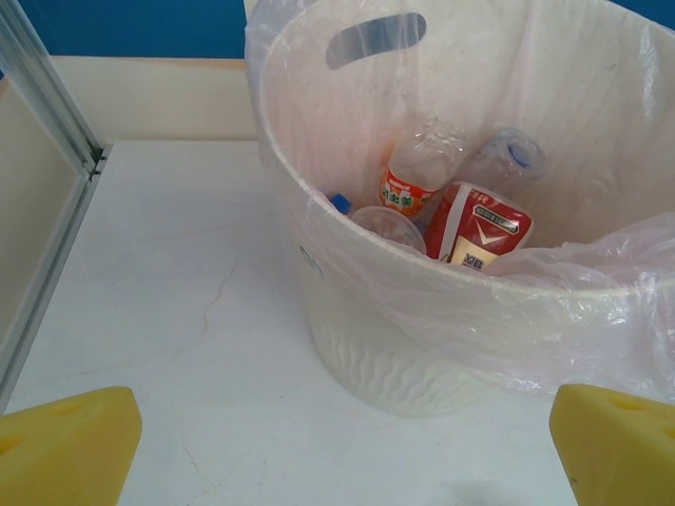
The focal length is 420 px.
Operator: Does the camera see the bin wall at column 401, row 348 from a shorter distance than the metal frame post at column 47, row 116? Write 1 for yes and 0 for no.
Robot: 1
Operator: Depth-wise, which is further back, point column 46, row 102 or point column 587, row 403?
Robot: point column 46, row 102
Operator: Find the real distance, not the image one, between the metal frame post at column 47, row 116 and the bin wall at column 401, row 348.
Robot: 57.3 cm
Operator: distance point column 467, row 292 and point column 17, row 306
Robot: 54.6 cm
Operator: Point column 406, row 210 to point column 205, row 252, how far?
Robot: 26.1 cm
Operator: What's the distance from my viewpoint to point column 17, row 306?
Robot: 48.8 cm
